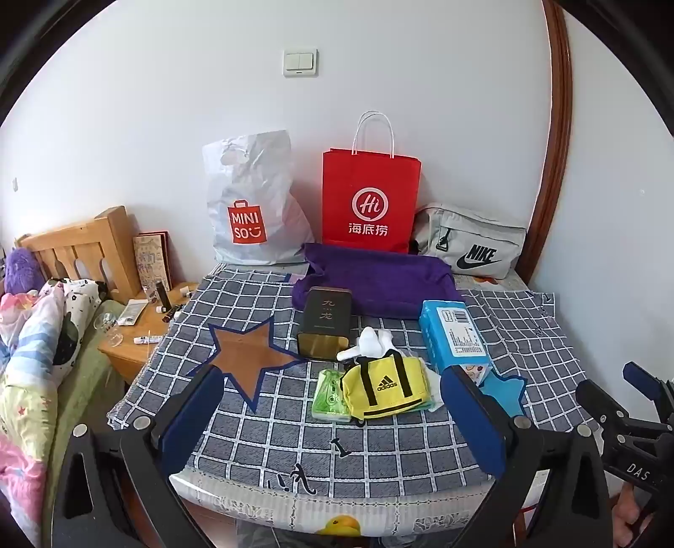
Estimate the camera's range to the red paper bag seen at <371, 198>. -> 57.5 cm
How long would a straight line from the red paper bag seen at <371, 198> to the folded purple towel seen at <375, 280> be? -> 19.4 cm
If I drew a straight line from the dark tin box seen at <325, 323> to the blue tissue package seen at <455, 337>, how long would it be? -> 21.2 cm
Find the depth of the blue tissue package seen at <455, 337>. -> 38.4 cm
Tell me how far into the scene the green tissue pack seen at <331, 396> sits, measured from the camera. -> 32.6 cm
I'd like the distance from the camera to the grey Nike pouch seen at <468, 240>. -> 60.2 cm
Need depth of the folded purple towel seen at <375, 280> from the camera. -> 59.7 cm
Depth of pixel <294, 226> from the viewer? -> 57.4 cm
